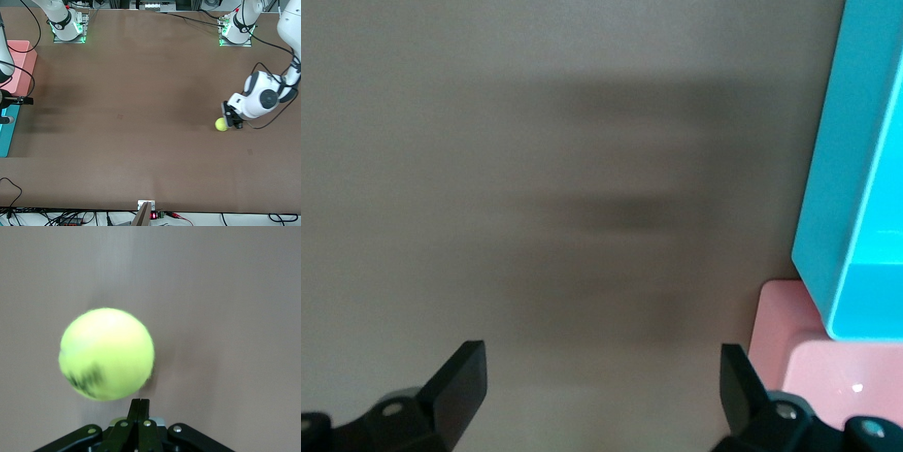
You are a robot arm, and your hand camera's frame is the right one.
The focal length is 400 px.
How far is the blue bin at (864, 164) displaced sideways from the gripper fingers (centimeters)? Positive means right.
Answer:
+16.5
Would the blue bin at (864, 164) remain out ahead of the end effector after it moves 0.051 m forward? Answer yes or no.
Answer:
Yes.
